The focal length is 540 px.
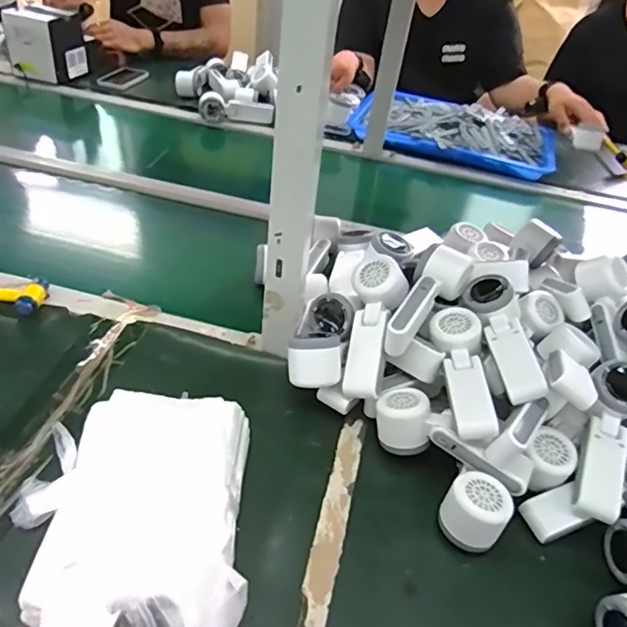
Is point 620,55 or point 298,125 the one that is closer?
point 298,125

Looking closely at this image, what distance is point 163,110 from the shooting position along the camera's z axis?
4.284ft

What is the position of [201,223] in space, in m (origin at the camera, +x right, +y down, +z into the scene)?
(-0.546, -0.438, 2.652)

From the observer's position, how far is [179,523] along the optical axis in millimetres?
478

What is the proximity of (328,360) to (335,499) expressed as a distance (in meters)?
0.144

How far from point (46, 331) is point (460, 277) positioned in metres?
0.523

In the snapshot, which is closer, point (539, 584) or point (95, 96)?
point (539, 584)

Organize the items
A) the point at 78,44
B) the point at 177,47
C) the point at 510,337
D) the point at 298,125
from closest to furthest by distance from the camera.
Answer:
the point at 298,125 < the point at 510,337 < the point at 78,44 < the point at 177,47

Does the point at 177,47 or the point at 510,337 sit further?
the point at 177,47

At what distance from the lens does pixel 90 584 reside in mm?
424

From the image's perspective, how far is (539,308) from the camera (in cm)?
67.1

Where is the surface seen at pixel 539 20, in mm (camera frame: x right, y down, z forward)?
(931, -1204, 2234)

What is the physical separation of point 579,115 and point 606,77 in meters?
0.498

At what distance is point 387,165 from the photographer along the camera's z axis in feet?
4.052

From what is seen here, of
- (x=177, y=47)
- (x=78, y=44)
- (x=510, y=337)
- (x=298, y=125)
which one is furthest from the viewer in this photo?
(x=177, y=47)

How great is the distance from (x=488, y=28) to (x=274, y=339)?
4.429 feet

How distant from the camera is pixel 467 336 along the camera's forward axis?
605 millimetres

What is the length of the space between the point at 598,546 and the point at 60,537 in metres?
0.499

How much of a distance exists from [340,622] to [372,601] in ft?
0.113

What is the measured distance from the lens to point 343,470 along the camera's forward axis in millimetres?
576

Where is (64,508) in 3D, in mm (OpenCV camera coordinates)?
(-208, 163, 454)

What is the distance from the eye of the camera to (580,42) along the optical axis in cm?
161.2

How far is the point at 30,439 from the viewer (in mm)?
563
